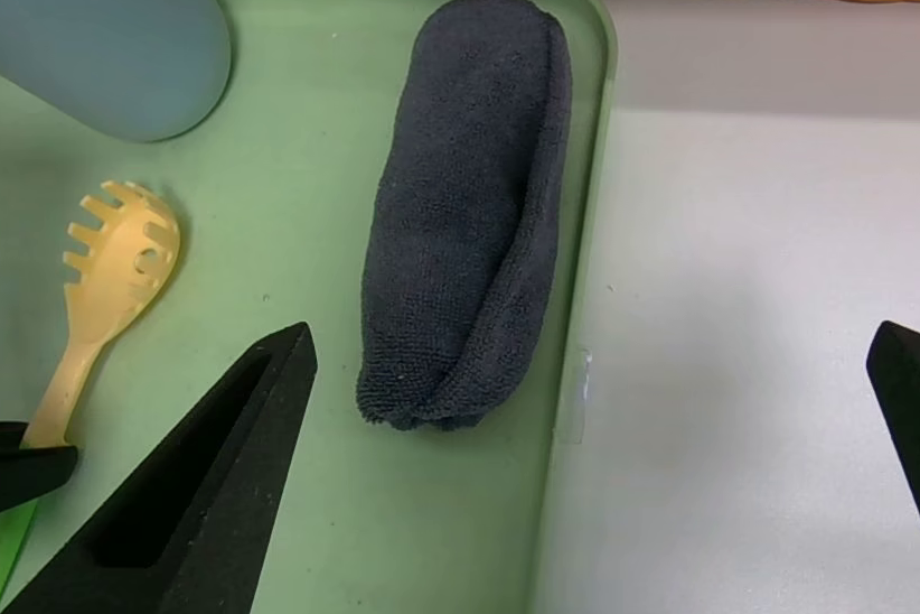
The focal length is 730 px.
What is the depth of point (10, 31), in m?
0.20
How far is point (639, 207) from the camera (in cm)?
24.6
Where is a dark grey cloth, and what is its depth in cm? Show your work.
Position in the image: (458, 276)
Edges: (377, 197), (557, 229)
Size in pixels = sqrt((557 - 377)**2 + (229 - 197)**2) = 183 px
Real size ~ 5.2 cm
Depth = focal length * real size / size in pixels = 730 * 5.2 / 183 = 20.7 cm
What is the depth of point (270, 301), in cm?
26.2
